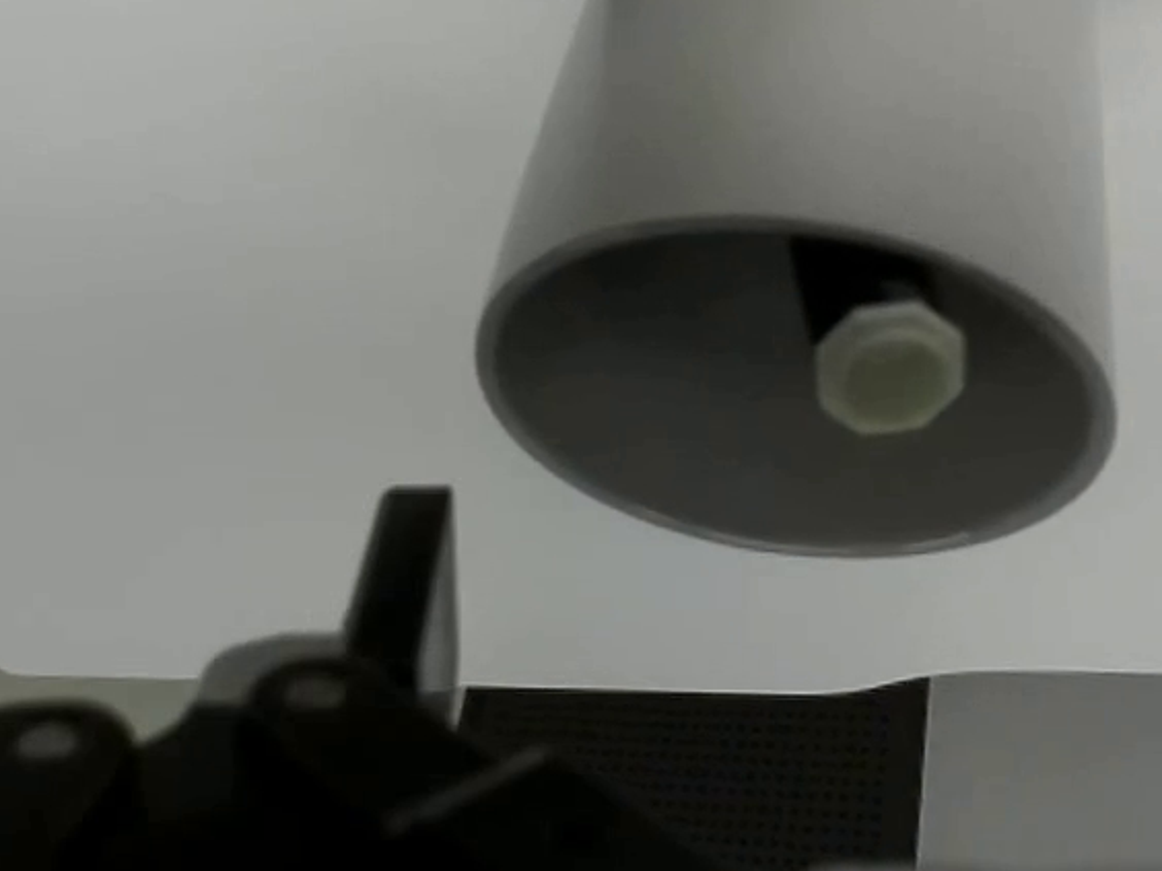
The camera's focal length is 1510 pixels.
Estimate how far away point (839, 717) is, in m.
0.923
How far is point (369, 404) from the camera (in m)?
0.490
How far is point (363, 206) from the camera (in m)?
0.397
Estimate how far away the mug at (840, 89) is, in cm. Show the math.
Actual span ≈ 7.2 cm
Opposite edges: (550, 101), (1098, 79)
Span in pixels = √((1098 − 550)² + (101 − 79)²) = 548 px
Distance = focal length × actual span / span in pixels = 1510 × 7.2 / 548 = 19.8 cm
